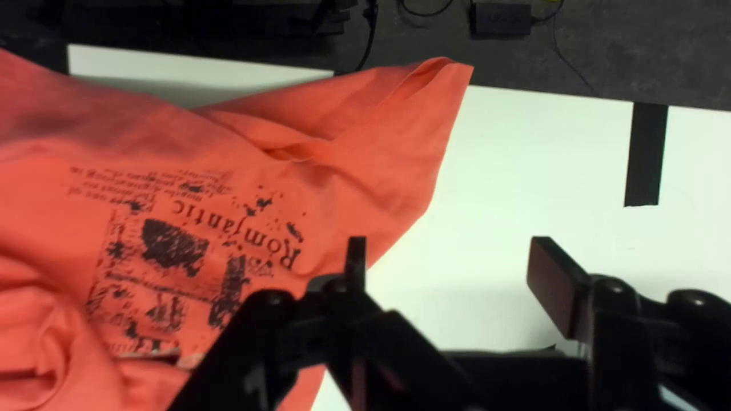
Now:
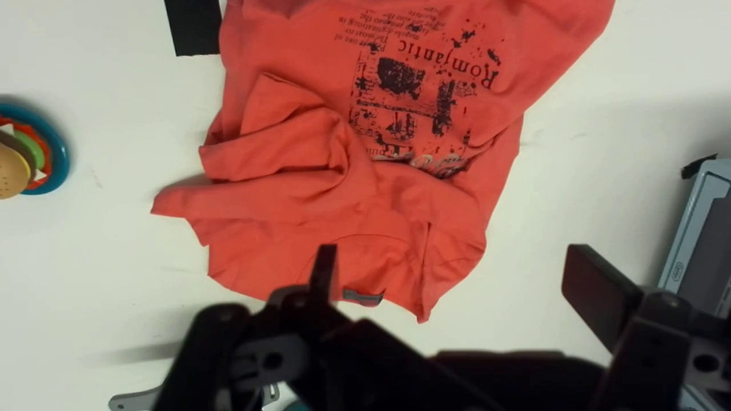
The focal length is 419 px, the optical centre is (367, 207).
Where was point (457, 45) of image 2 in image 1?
[250, 213]
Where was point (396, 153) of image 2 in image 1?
[156, 349]
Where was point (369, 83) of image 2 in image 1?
[127, 250]
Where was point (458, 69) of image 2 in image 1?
[251, 242]
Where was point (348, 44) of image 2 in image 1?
[91, 200]
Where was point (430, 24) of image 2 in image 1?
[213, 186]
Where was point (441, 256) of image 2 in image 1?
out of view
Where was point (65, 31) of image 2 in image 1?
out of view
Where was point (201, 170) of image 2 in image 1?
out of view
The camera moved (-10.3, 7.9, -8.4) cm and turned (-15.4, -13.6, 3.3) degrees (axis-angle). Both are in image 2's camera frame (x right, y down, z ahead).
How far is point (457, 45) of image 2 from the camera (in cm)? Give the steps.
In image 1: (250, 213)
Lens distortion: small
Corrected for the turn = (250, 213) rotated by (15.4, 13.6, -3.3) degrees = (348, 103)
Parallax in x = 348 - 457 = -109 px
Pixels from centre = 348 - 367 = -19 px
Depth = (focal length * move right - pixels from centre * move ahead) / parallax = (419 * (-10.3) - (-19) * (-8.4)) / (-109) = (-4315.7 - 159.6) / (-109) = -4475.3 / (-109) = 41.1 cm
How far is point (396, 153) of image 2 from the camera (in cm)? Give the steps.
In image 1: (156, 349)
Lens distortion: small
Corrected for the turn = (156, 349) rotated by (15.4, 13.6, -3.3) degrees = (281, 232)
Parallax in x = 281 - 396 = -115 px
Pixels from centre = 281 - 367 = -86 px
Depth = (focal length * move right - pixels from centre * move ahead) / parallax = (419 * (-10.3) - (-86) * (-8.4)) / (-115) = (-4315.7 - 722.4) / (-115) = -5038.1 / (-115) = 43.8 cm
